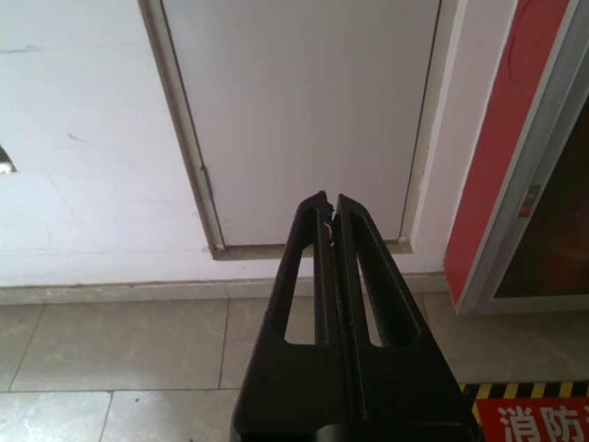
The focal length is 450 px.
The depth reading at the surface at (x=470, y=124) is 987mm.
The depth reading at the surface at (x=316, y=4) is 835mm.
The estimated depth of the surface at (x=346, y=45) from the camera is 893mm.
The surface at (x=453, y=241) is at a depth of 1194mm.
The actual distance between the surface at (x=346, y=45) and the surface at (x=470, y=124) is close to 324mm.
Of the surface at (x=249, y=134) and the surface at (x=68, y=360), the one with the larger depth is the surface at (x=68, y=360).
